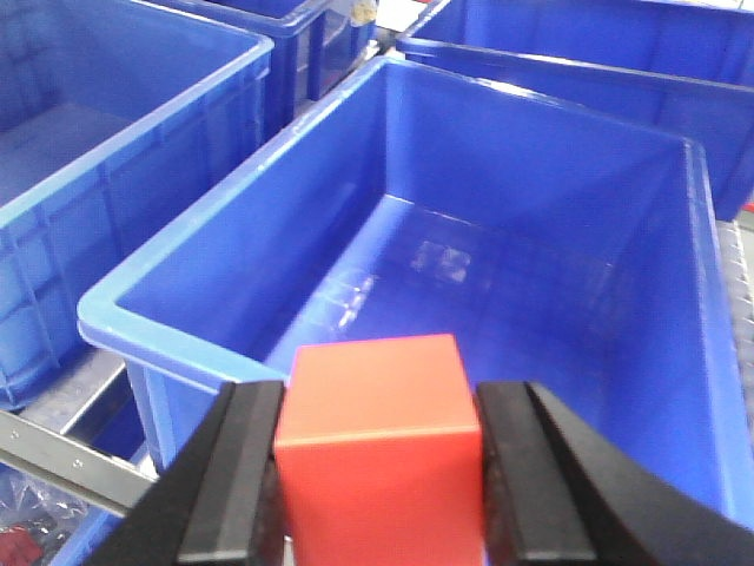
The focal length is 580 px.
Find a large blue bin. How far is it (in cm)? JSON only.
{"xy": [483, 226], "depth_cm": 70.2}
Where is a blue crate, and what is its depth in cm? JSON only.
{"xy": [132, 99], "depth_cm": 72.8}
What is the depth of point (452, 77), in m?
0.619
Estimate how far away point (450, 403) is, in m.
0.100
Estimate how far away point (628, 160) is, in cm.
59.6
